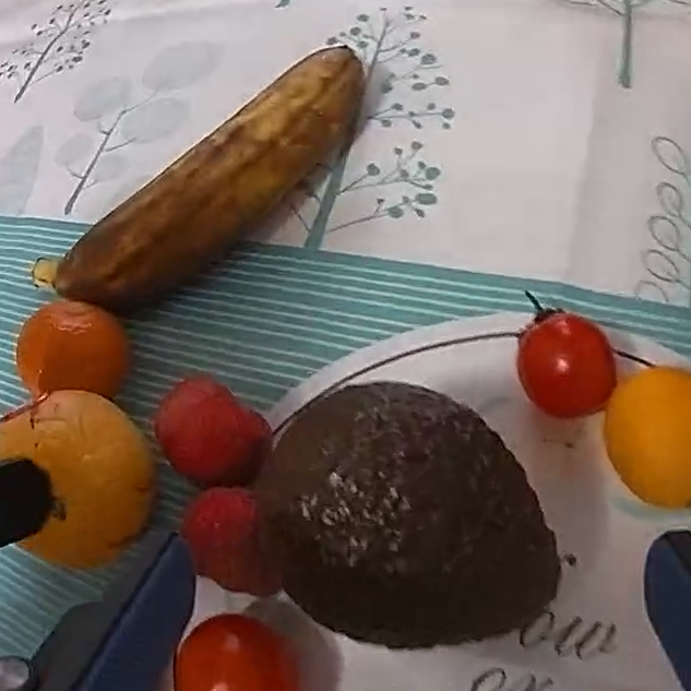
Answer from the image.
If each object's y is its pixel distance from the top edge of the image, which is farther from zero, the dark avocado located at (x=402, y=519) or the red cherry tomato located at (x=231, y=666)?
=> the red cherry tomato
Is the red cherry tomato located at (x=231, y=666)'s pixel x-coordinate less than half the image width?
=> yes
To crop this photo so the red cherry tomato located at (x=231, y=666) is cut out but the dark avocado located at (x=402, y=519) stays in, which side should be trimmed: left or right?
=> left
